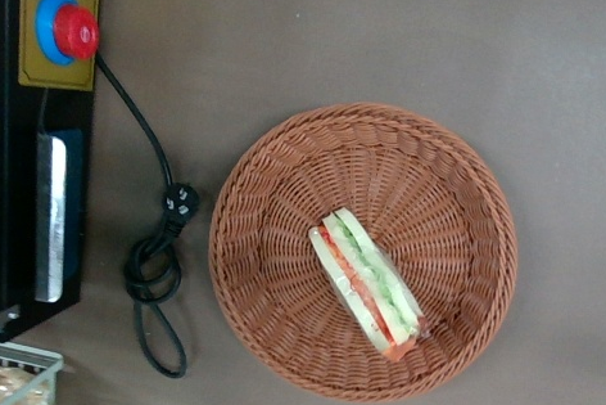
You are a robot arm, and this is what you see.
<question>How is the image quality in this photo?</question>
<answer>The photo is slightly soft and grainy, but the main objects are easy to make out.</answer>
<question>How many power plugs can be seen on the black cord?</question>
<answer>One plug</answer>
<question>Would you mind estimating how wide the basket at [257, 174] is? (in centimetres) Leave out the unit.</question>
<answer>29.1</answer>
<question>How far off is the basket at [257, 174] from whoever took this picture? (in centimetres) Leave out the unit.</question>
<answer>46.7</answer>
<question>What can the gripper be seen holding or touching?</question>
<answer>Nothing that can be seen</answer>
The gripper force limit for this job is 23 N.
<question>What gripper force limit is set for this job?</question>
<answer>The gripper force limit is 23 N.</answer>
